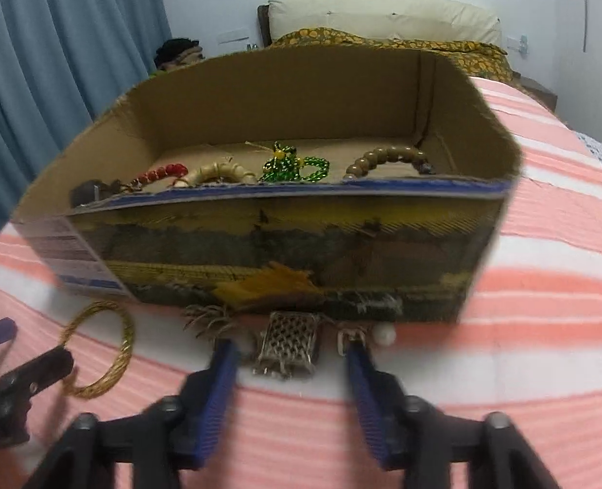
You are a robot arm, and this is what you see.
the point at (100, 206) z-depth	104 mm.
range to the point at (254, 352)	138 mm.
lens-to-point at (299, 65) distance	228 mm.
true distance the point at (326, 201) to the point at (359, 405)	72 mm.
